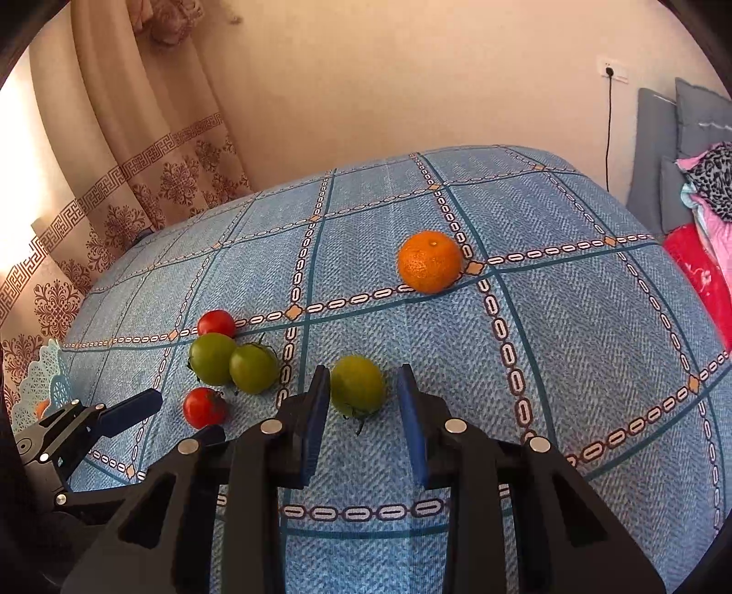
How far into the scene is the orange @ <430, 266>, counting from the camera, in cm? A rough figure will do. Roughly 16 cm.
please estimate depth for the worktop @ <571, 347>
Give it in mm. 118 mm from the camera.
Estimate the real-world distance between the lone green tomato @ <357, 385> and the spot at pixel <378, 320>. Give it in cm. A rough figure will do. 6 cm or so.
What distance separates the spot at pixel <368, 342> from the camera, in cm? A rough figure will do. Close to 16 cm.
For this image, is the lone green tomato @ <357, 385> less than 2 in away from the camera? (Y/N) N.
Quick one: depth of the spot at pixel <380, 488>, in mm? Close to 106 mm.
